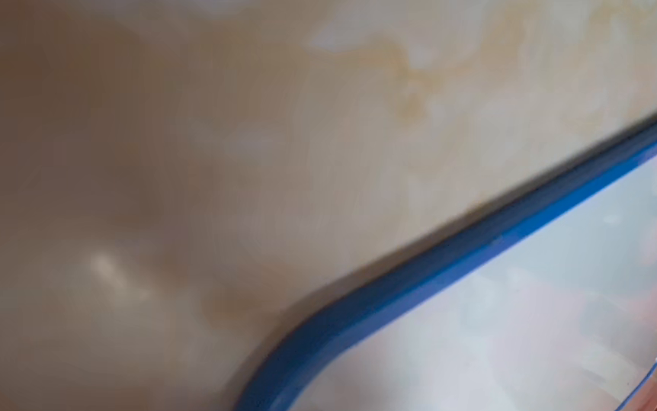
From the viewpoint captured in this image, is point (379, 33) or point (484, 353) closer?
point (379, 33)

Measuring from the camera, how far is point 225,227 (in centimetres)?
5.6

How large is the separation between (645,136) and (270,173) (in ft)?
0.321

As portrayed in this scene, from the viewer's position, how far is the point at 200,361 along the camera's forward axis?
6.2 centimetres

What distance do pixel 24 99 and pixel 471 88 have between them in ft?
0.170

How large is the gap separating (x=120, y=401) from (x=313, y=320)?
2.7 cm

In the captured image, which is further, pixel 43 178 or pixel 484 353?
pixel 484 353

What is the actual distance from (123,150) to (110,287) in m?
0.013

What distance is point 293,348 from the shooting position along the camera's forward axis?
2.83 inches

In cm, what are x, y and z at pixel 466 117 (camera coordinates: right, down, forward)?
(1.9, -1.1, 7.2)

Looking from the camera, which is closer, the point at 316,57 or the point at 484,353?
the point at 316,57

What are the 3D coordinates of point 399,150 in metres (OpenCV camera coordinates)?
(0.009, -0.006, 0.067)

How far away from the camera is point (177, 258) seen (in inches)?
2.12

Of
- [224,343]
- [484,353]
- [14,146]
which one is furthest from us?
[484,353]

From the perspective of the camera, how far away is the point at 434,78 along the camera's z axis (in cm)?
6.5

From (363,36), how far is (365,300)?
0.122 feet

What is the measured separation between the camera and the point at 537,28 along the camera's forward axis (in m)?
0.073

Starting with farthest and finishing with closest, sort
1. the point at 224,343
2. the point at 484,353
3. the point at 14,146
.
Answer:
the point at 484,353
the point at 224,343
the point at 14,146

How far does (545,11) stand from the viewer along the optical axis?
7.3 centimetres

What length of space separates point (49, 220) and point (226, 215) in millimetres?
17

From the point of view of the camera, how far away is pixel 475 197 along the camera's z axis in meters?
0.084

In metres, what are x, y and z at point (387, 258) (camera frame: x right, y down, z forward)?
(0.009, 0.008, 0.077)

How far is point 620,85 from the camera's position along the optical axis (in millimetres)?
98
